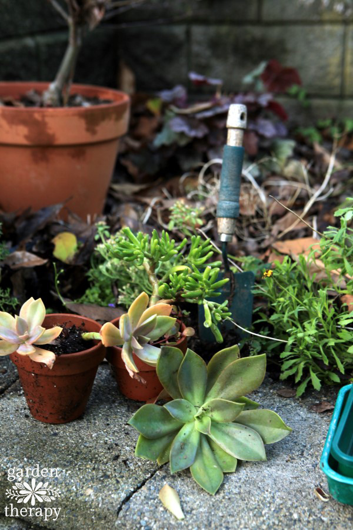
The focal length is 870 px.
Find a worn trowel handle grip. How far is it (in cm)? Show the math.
Location: (232, 172)
Endpoints: (225, 241), (237, 103)
Size in pixels = sqrt((237 - 225)^2 + (241 - 103)^2) = 139 px
True size: about 12.7 cm
Distance from the camera = focal length * true size / size in pixels = 870 * 12.7 / 139 = 79.5 cm
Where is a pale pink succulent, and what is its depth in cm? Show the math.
Location: (139, 331)
Endpoints: (121, 357), (163, 303)
Size in pixels = sqrt((163 - 121)^2 + (357 - 303)^2) = 68 px
True size: about 5.6 cm
Distance from the camera = focal length * true size / size in pixels = 870 * 5.6 / 68 = 71.6 cm
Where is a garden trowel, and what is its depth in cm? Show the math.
Location: (227, 228)
Endpoints: (230, 327), (234, 104)
Size in pixels = sqrt((234 - 230)^2 + (327 - 104)^2) = 223 px
True size: about 20.6 cm
Distance from the camera = focal length * true size / size in pixels = 870 * 20.6 / 223 = 80.4 cm
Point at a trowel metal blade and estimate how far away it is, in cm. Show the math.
Location: (235, 306)
Endpoints: (207, 341), (253, 272)
Size in pixels = sqrt((253 - 207)^2 + (341 - 272)^2) = 83 px
True size: about 7.9 cm
Distance from the camera = focal length * true size / size in pixels = 870 * 7.9 / 83 = 82.8 cm
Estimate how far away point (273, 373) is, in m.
0.825
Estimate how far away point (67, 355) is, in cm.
71.8
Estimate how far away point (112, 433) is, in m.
0.742
